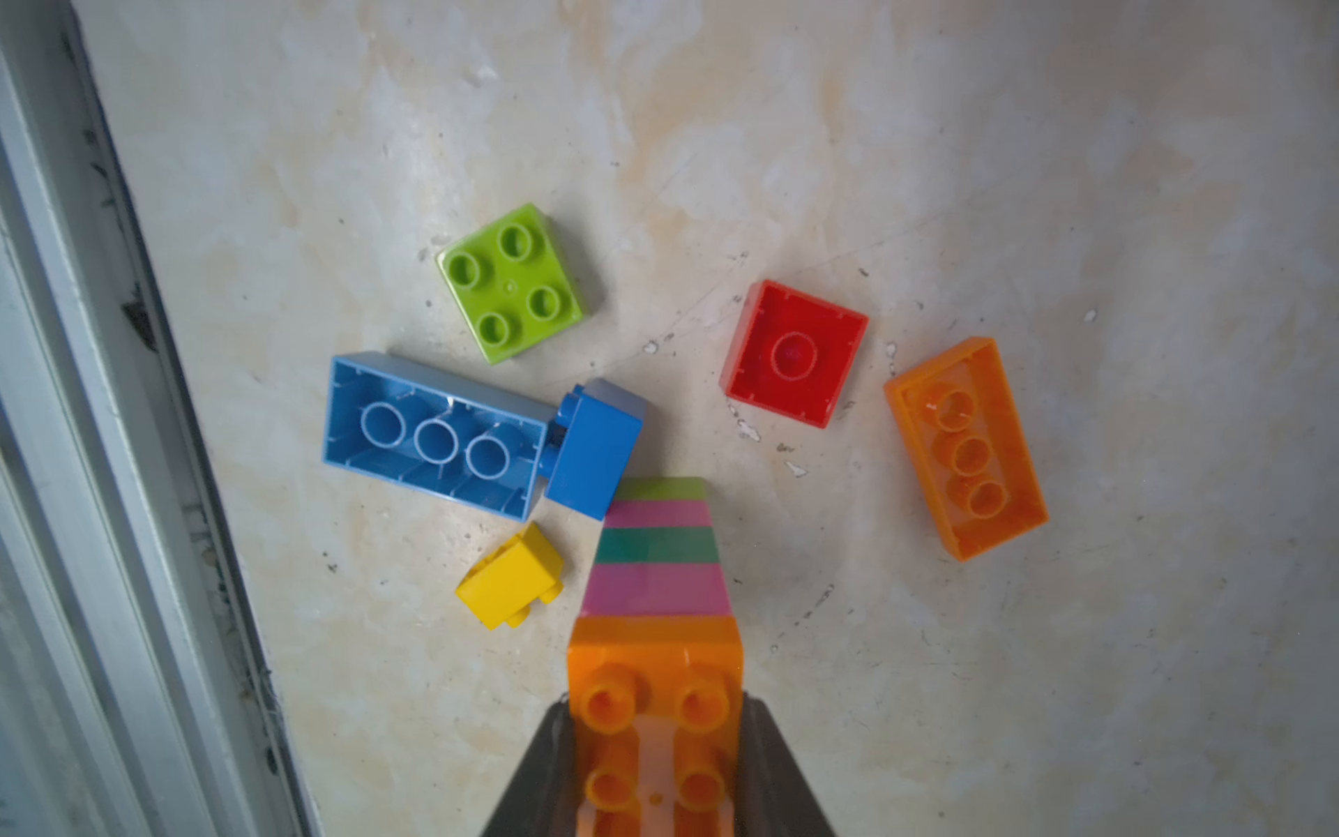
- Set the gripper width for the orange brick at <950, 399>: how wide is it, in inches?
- 1.4 in
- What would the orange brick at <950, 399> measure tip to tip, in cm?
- 6.5 cm
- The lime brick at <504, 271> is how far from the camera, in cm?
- 13.4 cm
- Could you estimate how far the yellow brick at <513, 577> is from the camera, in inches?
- 6.4 in
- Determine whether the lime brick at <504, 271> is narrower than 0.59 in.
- no
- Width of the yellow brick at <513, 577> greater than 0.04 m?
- no
